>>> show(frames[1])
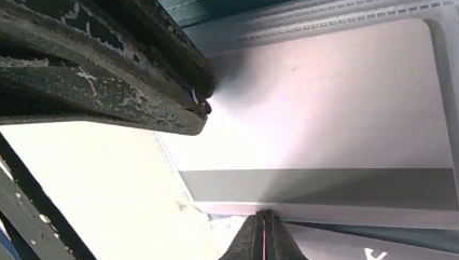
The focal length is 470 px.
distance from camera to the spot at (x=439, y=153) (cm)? 10.0 cm
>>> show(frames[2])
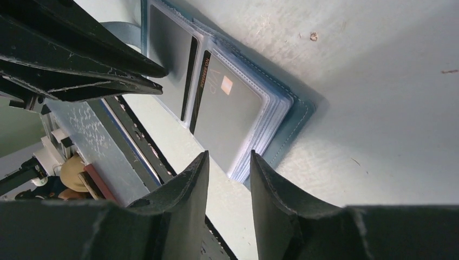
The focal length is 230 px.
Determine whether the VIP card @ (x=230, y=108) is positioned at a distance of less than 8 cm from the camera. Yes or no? no
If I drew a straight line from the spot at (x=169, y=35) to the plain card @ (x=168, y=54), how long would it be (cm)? 1.6 cm
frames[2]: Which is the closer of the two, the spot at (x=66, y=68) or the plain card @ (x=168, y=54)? the spot at (x=66, y=68)
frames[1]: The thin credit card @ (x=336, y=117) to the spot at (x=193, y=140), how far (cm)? 4.8 cm
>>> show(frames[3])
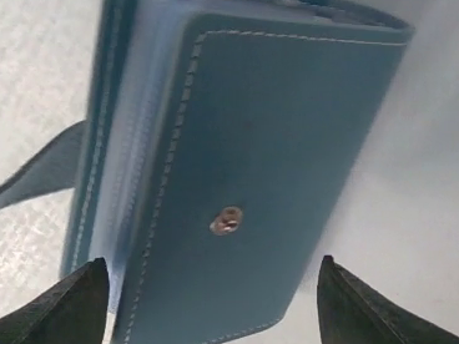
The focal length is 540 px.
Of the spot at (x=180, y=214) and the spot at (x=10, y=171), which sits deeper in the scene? the spot at (x=10, y=171)
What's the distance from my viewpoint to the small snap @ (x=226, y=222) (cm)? 13.8 cm
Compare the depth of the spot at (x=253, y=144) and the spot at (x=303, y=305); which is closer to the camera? the spot at (x=253, y=144)
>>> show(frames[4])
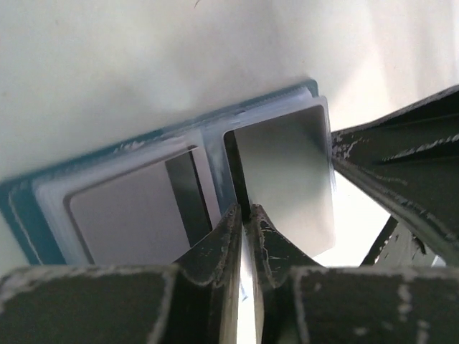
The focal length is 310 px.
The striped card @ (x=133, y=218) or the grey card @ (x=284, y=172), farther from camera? the grey card
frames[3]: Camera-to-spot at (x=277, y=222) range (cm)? 15.1 cm
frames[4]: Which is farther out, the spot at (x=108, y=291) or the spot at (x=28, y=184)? the spot at (x=28, y=184)
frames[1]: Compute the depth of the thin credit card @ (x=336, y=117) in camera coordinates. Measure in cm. 10.9 cm
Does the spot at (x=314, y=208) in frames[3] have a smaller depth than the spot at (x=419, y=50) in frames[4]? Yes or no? yes
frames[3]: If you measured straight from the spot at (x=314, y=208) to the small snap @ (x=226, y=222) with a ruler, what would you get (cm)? 3.3 cm
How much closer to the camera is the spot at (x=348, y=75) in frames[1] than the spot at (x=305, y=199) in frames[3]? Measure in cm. 5.0 cm
